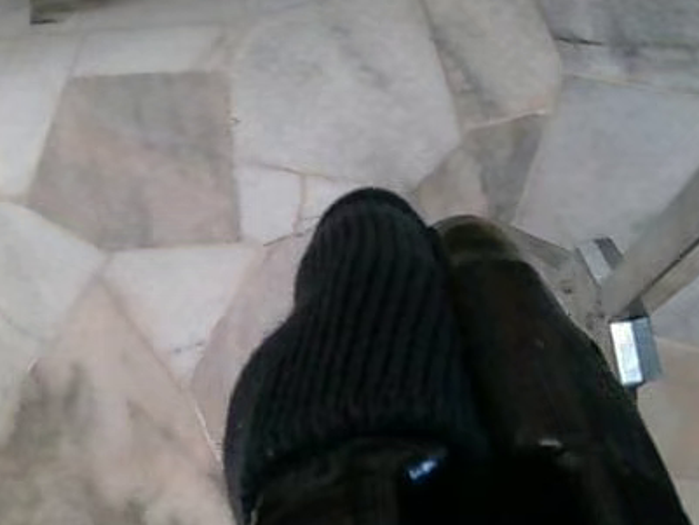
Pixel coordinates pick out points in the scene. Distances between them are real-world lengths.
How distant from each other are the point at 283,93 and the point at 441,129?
207mm

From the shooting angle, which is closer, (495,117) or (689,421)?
(689,421)

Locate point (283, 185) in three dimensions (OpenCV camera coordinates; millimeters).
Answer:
(-80, -90, 849)

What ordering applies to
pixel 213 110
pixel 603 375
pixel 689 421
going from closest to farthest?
pixel 603 375 → pixel 689 421 → pixel 213 110

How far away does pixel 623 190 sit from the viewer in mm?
789

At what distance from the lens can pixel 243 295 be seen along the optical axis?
0.800 metres

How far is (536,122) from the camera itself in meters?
0.835

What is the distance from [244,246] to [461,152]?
0.272 metres

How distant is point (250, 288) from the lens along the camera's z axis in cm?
80.3

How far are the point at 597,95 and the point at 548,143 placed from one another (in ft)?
0.281

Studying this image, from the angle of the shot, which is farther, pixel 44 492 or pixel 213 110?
pixel 213 110

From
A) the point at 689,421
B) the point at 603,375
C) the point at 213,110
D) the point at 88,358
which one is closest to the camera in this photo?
the point at 603,375

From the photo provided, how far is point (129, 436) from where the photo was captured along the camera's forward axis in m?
0.754

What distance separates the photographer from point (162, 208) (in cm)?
86.3

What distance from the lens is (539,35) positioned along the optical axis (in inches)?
34.63

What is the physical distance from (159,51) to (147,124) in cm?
11.7

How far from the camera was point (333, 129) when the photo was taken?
2.852 feet

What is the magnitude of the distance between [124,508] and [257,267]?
11.56 inches

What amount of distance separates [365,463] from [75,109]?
0.978m

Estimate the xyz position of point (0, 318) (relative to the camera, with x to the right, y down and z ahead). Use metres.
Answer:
(-0.420, 0.067, 0.836)

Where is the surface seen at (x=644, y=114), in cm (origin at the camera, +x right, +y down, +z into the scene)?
(33.1, -16.6, 82.2)

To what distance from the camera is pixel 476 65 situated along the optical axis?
0.876 m
